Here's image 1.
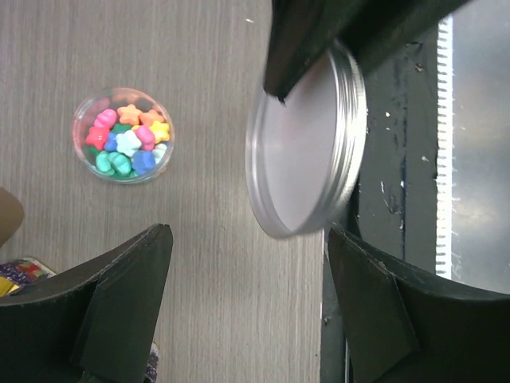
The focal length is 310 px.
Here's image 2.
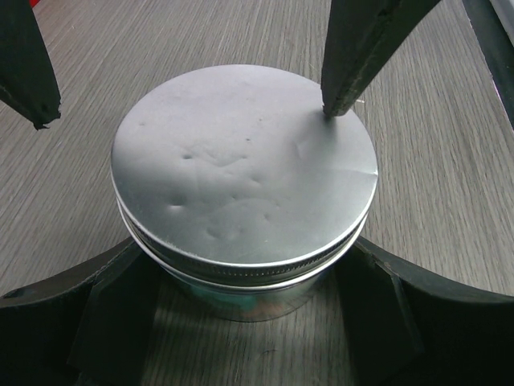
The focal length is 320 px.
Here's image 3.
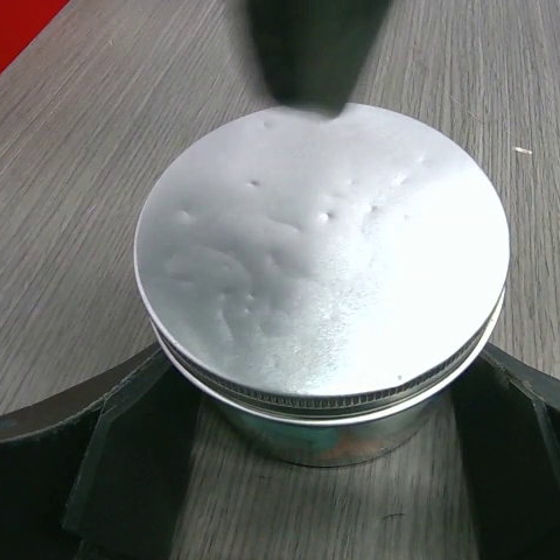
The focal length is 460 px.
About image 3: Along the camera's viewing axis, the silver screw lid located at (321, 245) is 0.094 m out.
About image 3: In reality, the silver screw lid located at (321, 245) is 0.076 m wide.
